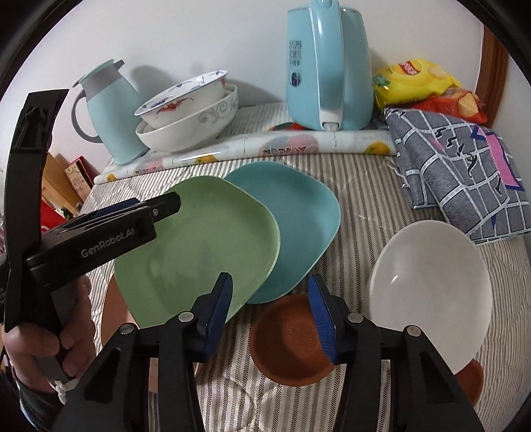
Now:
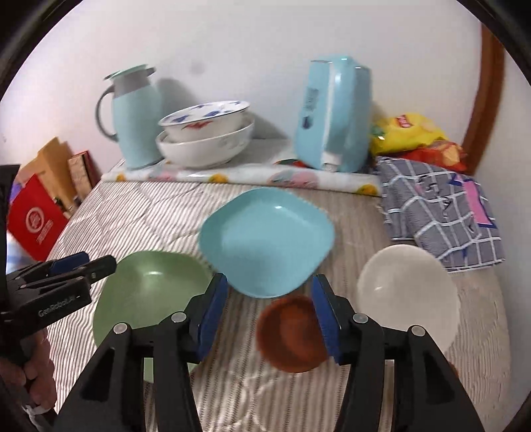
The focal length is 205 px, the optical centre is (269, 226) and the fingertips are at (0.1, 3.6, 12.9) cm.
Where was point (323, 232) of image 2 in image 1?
[328, 208]
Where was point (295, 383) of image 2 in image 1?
[302, 389]
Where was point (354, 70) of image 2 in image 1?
[339, 13]
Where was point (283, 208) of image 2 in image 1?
[281, 183]
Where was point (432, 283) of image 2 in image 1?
[459, 265]
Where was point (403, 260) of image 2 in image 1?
[425, 239]
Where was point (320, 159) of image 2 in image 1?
[318, 117]
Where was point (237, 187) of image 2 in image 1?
[227, 164]
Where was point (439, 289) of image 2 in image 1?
[468, 270]
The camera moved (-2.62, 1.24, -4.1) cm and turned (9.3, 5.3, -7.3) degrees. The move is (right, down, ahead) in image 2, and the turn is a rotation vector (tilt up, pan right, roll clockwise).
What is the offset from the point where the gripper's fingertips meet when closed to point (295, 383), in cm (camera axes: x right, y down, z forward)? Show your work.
In image 1: (302, 389)
Lens distortion: too large to triangulate
Depth ≈ 14.8 cm
Right of the camera ≈ 2.4 cm
Down from the camera ≈ 14.6 cm
Offset = (right, down, depth) - fingertips = (2.4, 14.6, 14.8) - (0.1, 3.6, 12.9) = (2.3, 11.0, 1.9) cm
Would closing now pinch that exact spot? no
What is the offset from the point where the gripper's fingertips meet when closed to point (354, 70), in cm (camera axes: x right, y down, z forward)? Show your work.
In image 1: (339, 13)
Lens distortion: too large to triangulate
Depth ≈ 18.9 cm
Right of the camera ≈ 10.9 cm
Down from the camera ≈ -19.9 cm
Offset = (right, down, depth) - fingertips = (10.9, -19.9, 18.9) - (0.1, 3.6, 12.9) = (10.8, -23.5, 6.0) cm
Would closing now pinch that exact spot? no
